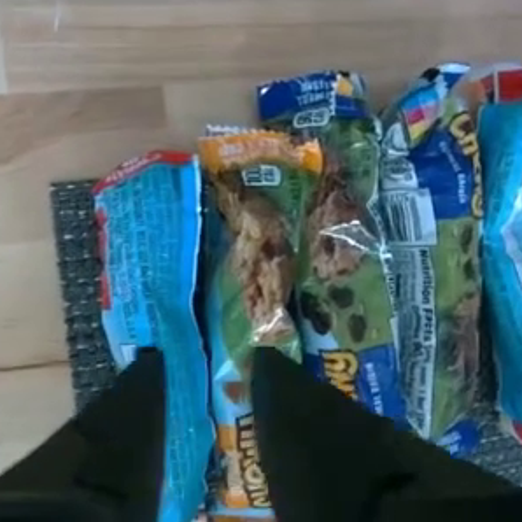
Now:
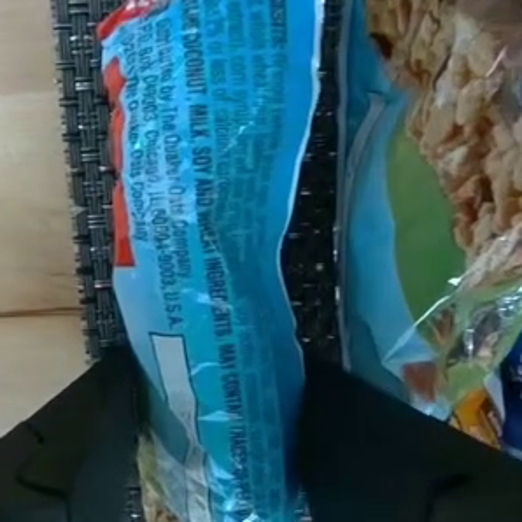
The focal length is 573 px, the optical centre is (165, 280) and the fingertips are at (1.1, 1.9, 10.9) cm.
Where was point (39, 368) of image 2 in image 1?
[43, 398]
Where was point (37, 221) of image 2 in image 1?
[42, 312]
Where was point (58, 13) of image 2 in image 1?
[53, 200]
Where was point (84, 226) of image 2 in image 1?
[70, 313]
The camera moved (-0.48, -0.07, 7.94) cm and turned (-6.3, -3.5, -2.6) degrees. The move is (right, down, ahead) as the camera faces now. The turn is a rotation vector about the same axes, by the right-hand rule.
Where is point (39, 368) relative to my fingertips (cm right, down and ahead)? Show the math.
Match in image 1: (43, 398)
Lens distortion: small
With the camera's turn undone = (43, 398) rotated by (6.3, 3.5, 2.6) degrees = (77, 328)
Shift in y = 328 - 368 = -40 px
Pixels from centre = 328 - 280 = 48 px
Depth = (focal length * move down - pixels from centre * move ahead) / shift = (573 * (-0.07) - 48 * 7.94) / (-40) = (-40.11 - 381.12) / (-40) = -421.23 / (-40) = 10.5 cm
Right of the camera = (x - centre x) * depth / focal length = (39 - 165) * 10.5 / 573 = -2.3 cm
Down from the camera = (y - centre y) * depth / focal length = (368 - 280) * 10.5 / 573 = 1.6 cm
Offset = (right, down, depth) - fingertips = (-2.3, 1.6, 10.5) - (1.1, 1.9, 10.9) = (-3.4, -0.3, -0.4) cm
Between the fingers? maybe
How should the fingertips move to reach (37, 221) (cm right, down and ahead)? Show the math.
Match in image 1: (42, 312)
Lens distortion: small
With the camera's turn undone = (42, 312) rotated by (6.3, 3.5, 2.6) degrees = (78, 244)
Shift in x = 78 - 37 = 41 px
Pixels from centre = 78 - 165 = -87 px
Depth = (focal length * move right - pixels from centre * move ahead) / shift = (573 * (-0.48) - (-87) * 7.94) / 41 = (-275.04 - (-690.78)) / 41 = 415.74 / 41 = 10.1 cm
Right of the camera = (x - centre x) * depth / focal length = (37 - 165) * 10.1 / 573 = -2.3 cm
Down from the camera = (y - centre y) * depth / focal length = (221 - 280) * 10.1 / 573 = -1.0 cm
Offset = (right, down, depth) - fingertips = (-2.3, -1.0, 10.1) - (1.1, 1.9, 10.9) = (-3.4, -2.9, -0.8) cm
Between the fingers? no
